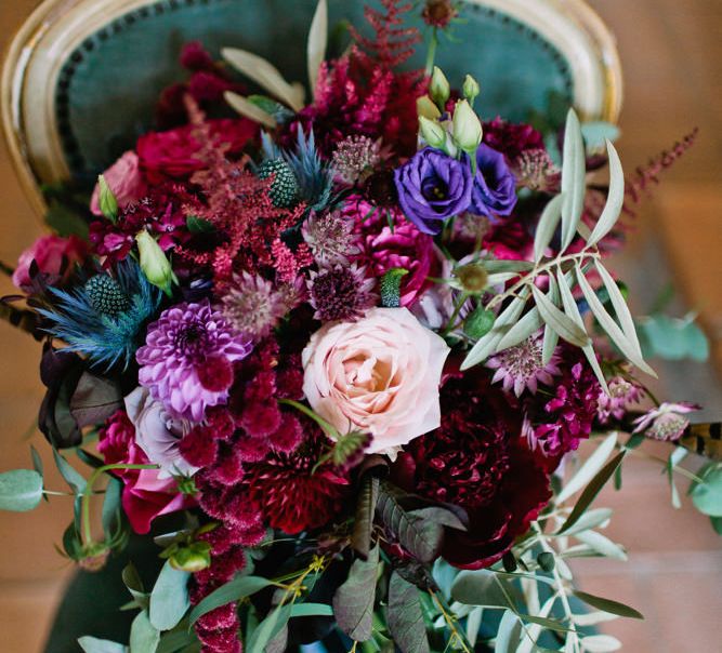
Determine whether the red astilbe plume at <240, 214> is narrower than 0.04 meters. No
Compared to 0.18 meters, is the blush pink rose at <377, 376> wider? No
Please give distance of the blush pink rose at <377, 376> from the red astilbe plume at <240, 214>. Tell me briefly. ~0.120 meters
